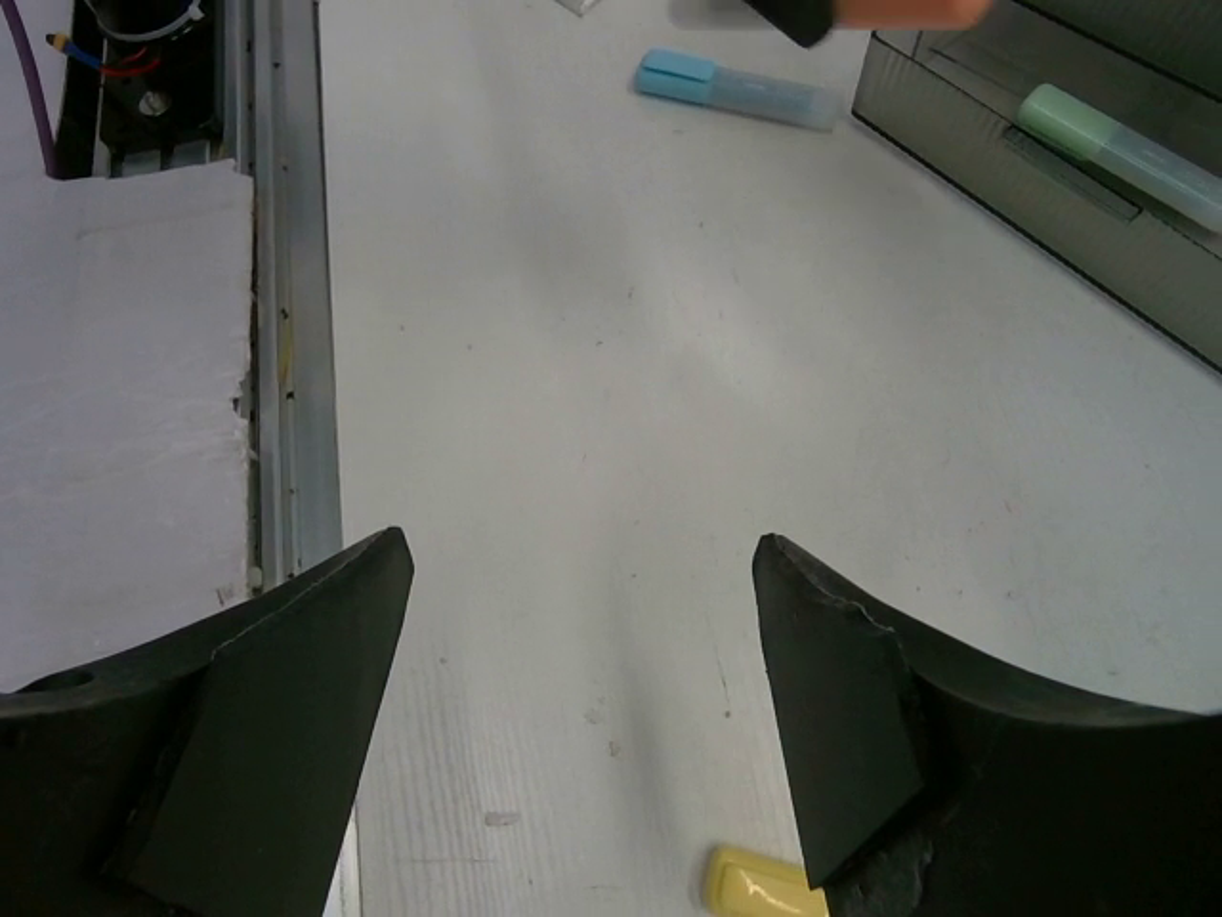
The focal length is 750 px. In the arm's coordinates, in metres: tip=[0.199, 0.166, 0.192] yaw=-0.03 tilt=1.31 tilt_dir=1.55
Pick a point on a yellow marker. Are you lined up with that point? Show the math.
Yellow marker: at (749, 883)
Where the gripper would land if it went straight down: (607, 682)
Gap right in the picture ≈ 0.052 m
Gap up in the picture ≈ -0.072 m
Picture right, in the arm's axes = (cos(yaw), sin(yaw)) = (cos(-0.03), sin(-0.03)) = (1.000, -0.030)
Picture up, in the arm's axes = (-sin(yaw), cos(yaw)) = (0.030, 1.000)
Move = gap right × picture right + gap up × picture up = 0.052 × (1.000, -0.030) + (-0.072) × (0.030, 1.000) = (0.050, -0.074) m
New position = tip + move = (0.199, 0.166) + (0.050, -0.074) = (0.249, 0.092) m
Length of the move = √(0.050² + (-0.074)²) = 0.089 m
Lined up (within 0.02 m)? 0.089 ≥ 0.02, so no
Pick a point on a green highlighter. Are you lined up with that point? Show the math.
Green highlighter: at (1054, 115)
Where the gripper would land if it went straight down: (607, 682)
Gap right in the picture ≈ 0.231 m
Gap up in the picture ≈ 0.282 m
Picture right, in the arm's axes = (cos(yaw), sin(yaw)) = (cos(-0.03), sin(-0.03)) = (1.000, -0.030)
Picture up, in the arm's axes = (-sin(yaw), cos(yaw)) = (0.030, 1.000)
Move = gap right × picture right + gap up × picture up = 0.231 × (1.000, -0.030) + 0.282 × (0.030, 1.000) = (0.239, 0.275) m
New position = tip + move = (0.199, 0.166) + (0.239, 0.275) = (0.438, 0.441) m
Length of the move = √(0.239² + 0.275²) = 0.364 m
Lined up (within 0.02 m)? 0.364 ≥ 0.02, so no
